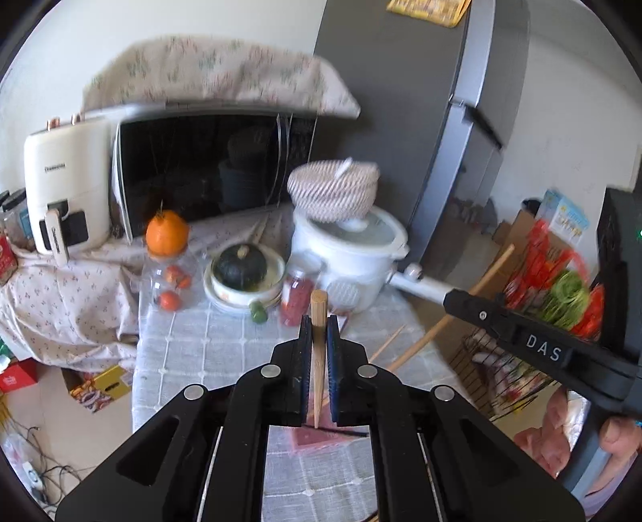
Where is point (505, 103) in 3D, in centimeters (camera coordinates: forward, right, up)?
(55.8, 66.4, 57.1)

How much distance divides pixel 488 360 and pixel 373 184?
0.584 m

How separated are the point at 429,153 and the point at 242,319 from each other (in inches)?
23.01

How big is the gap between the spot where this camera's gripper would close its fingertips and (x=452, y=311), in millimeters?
101

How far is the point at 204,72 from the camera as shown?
11.77 inches

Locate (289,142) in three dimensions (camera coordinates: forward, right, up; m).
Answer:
(0.530, -0.074, 0.281)

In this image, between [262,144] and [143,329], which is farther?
[262,144]

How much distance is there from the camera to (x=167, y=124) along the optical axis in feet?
1.081

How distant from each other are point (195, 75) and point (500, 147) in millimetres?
1151

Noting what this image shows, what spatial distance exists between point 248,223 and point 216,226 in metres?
0.096

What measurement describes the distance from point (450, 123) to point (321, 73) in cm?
32.7

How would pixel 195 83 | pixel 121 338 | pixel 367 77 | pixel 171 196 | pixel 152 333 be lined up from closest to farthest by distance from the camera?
pixel 195 83, pixel 152 333, pixel 171 196, pixel 121 338, pixel 367 77

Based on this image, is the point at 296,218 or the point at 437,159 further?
the point at 437,159

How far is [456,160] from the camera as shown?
0.494 m

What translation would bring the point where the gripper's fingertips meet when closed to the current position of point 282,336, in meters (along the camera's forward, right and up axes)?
(0.330, -0.073, -0.108)

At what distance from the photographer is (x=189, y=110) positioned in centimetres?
34.0

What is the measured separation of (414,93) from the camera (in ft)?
1.647

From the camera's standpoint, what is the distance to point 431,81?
1.486 feet

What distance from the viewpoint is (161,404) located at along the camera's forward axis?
28.3 cm

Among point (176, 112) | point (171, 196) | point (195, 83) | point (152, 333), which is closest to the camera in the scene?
point (195, 83)

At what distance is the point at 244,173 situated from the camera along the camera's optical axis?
513 mm

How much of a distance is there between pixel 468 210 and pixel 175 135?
956mm

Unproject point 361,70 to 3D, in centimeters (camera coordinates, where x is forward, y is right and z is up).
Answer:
(57.9, 12.4, 58.7)

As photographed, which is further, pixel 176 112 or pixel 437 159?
pixel 437 159

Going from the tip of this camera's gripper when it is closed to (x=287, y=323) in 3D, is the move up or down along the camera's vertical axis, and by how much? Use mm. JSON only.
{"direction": "down", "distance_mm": 86}

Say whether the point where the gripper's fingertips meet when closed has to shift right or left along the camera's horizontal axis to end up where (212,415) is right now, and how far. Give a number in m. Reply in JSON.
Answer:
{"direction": "left", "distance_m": 0.032}

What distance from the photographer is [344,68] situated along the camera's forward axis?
616 millimetres
